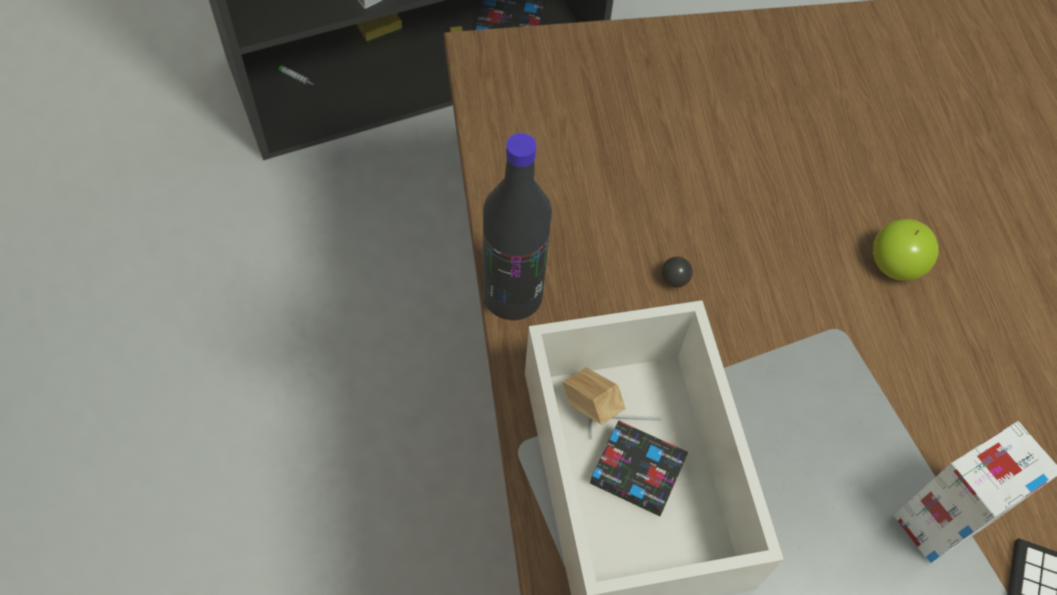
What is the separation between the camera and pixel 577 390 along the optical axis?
1185 millimetres

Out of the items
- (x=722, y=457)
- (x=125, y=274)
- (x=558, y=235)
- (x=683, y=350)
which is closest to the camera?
(x=722, y=457)

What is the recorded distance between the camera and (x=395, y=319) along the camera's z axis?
2017 mm

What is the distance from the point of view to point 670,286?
1.309m

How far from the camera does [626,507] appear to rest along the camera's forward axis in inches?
46.01

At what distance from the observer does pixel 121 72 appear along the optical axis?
7.540 feet

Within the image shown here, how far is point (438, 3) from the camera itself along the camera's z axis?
242.1 centimetres

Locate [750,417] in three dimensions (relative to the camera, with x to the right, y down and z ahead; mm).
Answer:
(264, 144, 1234)

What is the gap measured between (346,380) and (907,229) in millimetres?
1073

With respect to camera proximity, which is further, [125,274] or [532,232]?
[125,274]

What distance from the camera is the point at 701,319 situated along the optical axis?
3.806ft

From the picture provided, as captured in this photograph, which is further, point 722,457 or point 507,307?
point 507,307

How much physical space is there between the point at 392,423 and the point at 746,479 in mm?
965

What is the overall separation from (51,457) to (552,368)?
109.8cm

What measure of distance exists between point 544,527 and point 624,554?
93 mm

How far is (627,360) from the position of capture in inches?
49.07

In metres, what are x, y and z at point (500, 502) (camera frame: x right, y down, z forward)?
(-0.050, 0.365, 1.842)
